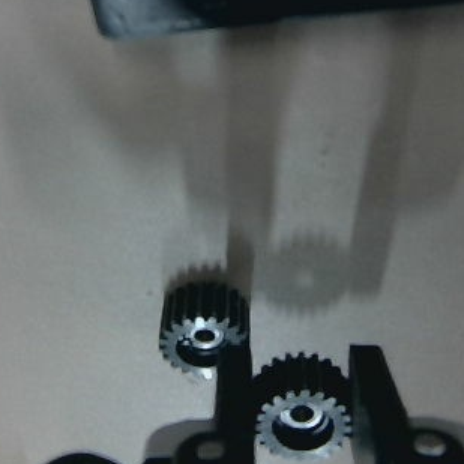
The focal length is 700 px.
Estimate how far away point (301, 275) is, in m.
0.166
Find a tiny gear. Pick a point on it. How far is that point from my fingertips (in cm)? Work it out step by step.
Where the fingertips would meet: pixel (299, 387), depth ≈ 16.0 cm
Tiny gear: pixel (304, 421), depth ≈ 15.1 cm
Forward = object depth - fingertip depth = 15.1 - 16.0 = -0.9 cm
Right of the fingertips ≈ 0.0 cm
Down from the fingertips ≈ 0.4 cm
Total distance = √(forward² + right² + down²) = √((-0.9)² + 0.0² + 0.4²) = 1.0 cm
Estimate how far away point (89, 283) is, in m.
0.166
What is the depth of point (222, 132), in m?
0.144
